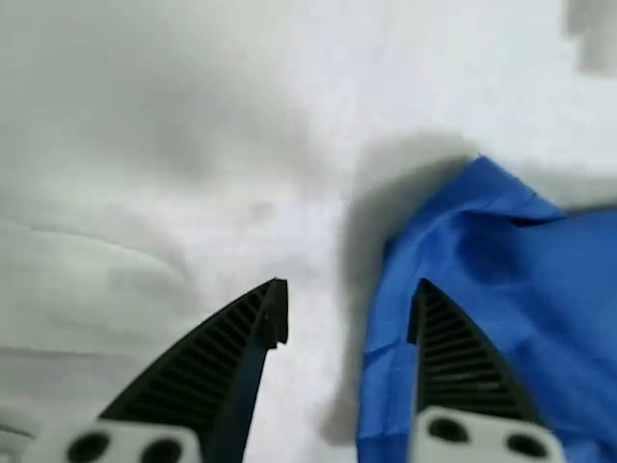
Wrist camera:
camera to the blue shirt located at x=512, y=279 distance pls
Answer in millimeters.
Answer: 165 millimetres.
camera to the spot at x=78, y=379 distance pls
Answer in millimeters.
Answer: 180 millimetres.
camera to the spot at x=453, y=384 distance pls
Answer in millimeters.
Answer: 88 millimetres.
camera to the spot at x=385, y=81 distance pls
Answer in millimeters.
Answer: 138 millimetres.
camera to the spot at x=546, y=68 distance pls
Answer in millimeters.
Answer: 137 millimetres.
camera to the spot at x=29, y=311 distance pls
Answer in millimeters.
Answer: 167 millimetres.
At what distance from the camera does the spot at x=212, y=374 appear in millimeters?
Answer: 93 millimetres.
